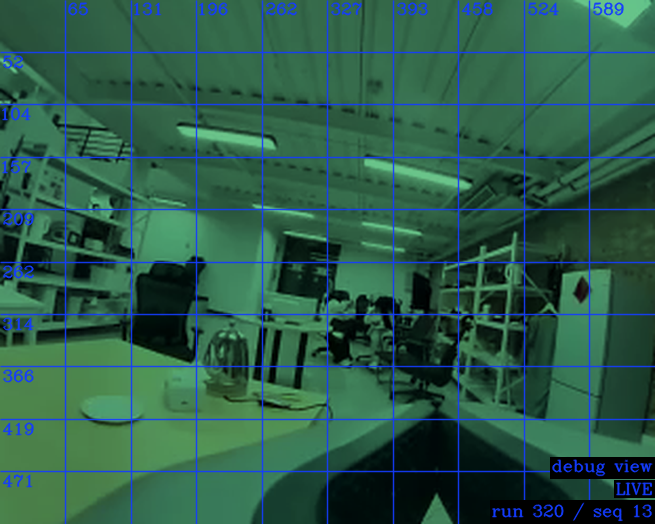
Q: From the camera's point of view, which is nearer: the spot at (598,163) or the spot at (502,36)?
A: the spot at (502,36)
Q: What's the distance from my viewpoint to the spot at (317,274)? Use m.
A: 5.77 meters
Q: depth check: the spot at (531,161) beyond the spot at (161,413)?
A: yes
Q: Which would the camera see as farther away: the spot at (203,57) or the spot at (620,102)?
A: the spot at (203,57)
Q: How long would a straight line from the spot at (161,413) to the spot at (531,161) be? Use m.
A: 3.47 meters
